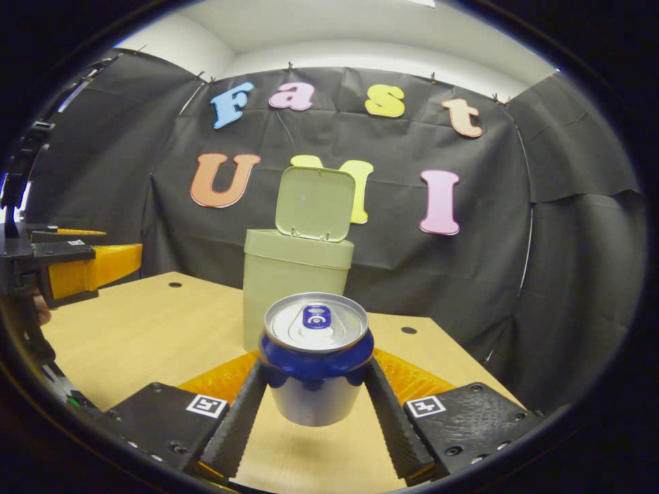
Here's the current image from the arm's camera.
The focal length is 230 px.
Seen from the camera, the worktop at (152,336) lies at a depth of 34.0 centimetres.
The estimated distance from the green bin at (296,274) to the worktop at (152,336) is 39.7 centimetres.
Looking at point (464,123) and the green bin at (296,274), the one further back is point (464,123).
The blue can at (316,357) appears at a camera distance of 8.8 centimetres.
